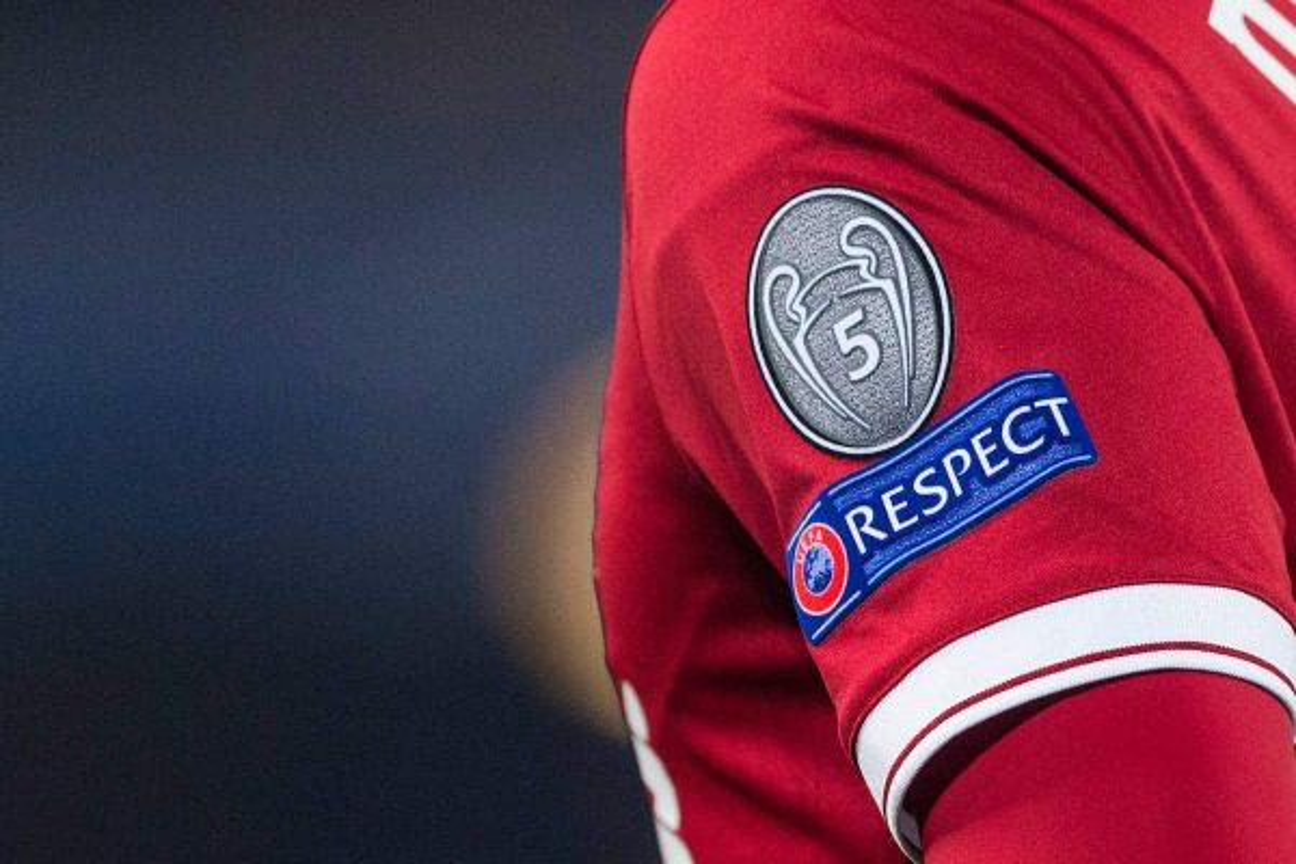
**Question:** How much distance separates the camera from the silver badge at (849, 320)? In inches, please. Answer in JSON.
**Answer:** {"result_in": 32.5}

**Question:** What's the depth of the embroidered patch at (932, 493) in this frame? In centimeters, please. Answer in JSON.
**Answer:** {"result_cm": 80.4}

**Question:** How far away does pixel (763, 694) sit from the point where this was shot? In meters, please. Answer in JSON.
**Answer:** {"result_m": 1.002}

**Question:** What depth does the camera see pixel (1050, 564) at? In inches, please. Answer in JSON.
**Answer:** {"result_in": 30.8}

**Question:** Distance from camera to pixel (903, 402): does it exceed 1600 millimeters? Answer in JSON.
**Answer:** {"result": false}

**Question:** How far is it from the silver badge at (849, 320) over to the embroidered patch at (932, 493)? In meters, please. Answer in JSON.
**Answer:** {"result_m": 0.059}

